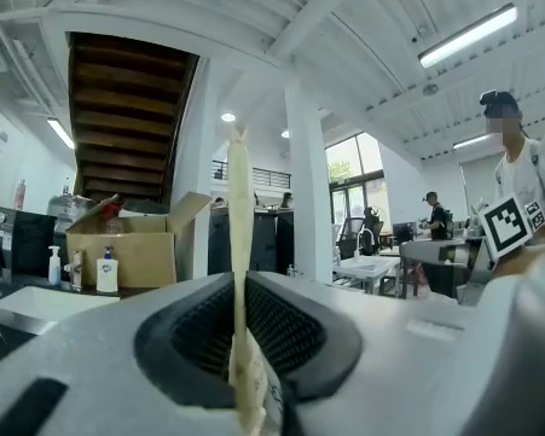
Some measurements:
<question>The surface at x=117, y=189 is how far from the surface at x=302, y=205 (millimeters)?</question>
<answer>2483 millimeters</answer>
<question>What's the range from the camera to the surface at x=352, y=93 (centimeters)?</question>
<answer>214.5 centimeters</answer>
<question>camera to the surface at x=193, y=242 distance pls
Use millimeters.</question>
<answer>1103 millimeters</answer>
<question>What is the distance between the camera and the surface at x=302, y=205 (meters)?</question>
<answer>1.546 meters</answer>
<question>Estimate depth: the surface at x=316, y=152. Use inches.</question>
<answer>60.1 inches</answer>
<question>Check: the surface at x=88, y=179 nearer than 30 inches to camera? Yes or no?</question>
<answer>no</answer>
